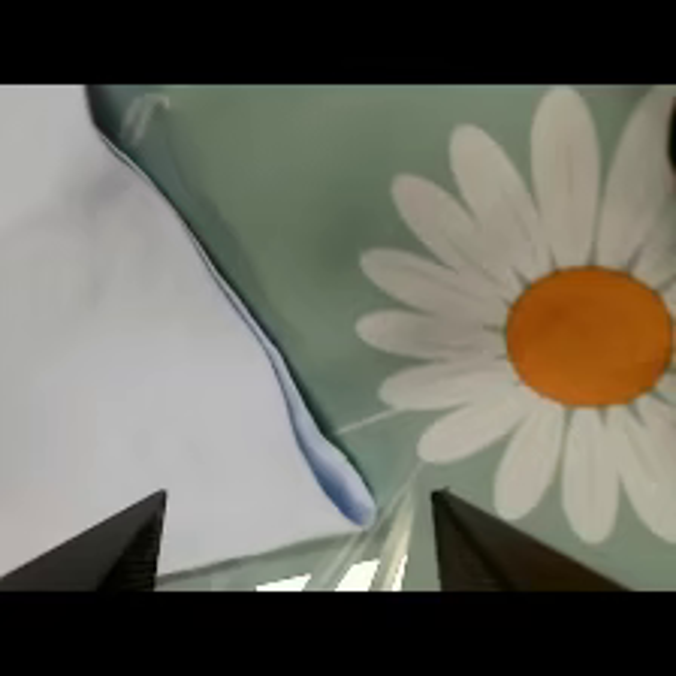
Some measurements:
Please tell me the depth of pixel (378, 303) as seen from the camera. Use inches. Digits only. 8.0
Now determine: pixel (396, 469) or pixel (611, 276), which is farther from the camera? pixel (396, 469)
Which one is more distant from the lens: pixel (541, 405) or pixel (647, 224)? pixel (541, 405)
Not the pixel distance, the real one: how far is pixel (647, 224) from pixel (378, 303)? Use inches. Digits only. 2.9
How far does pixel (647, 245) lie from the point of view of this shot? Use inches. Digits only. 6.4
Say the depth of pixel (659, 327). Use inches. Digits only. 6.7
